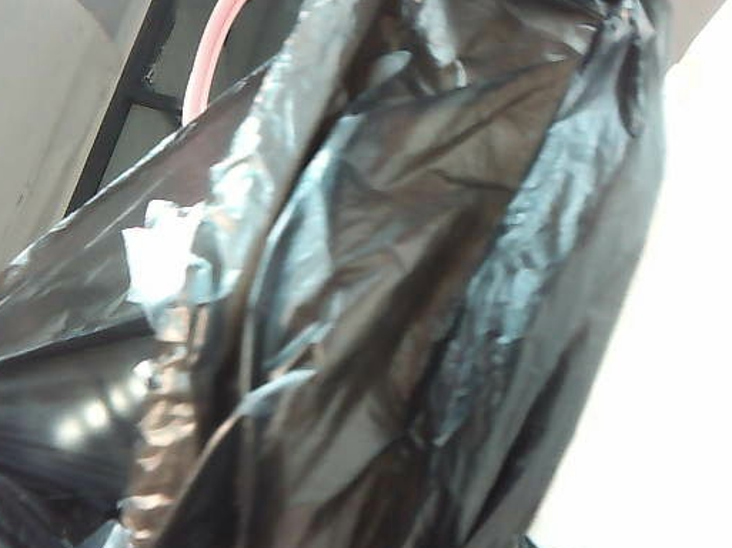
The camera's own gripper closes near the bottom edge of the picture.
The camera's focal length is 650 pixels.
In this picture, the bag at (400, 308) is left of the gripper or right?
Answer: right
My hand camera: how far up or down to the bag at (400, 308) from my aim? (in cm)
Answer: 1.5 up
How much farther forward along the approach axis is the bag at (400, 308) than the fingertips? (in cm) Leave out the unit.
Answer: 4.1
